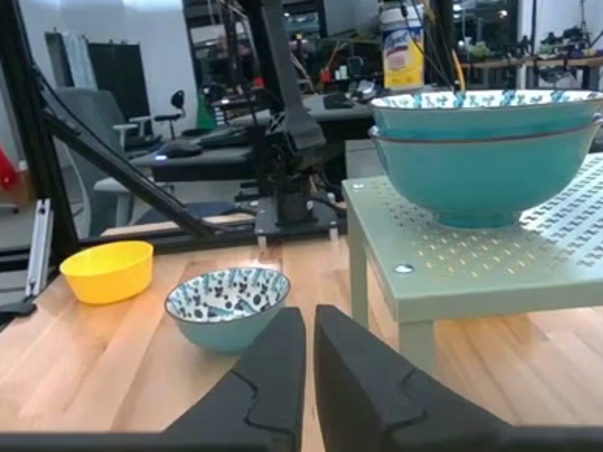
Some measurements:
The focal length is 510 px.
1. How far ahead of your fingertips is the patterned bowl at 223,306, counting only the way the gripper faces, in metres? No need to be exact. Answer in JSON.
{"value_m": 0.37}
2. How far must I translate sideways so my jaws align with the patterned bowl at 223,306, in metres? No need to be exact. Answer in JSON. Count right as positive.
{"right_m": -0.05}
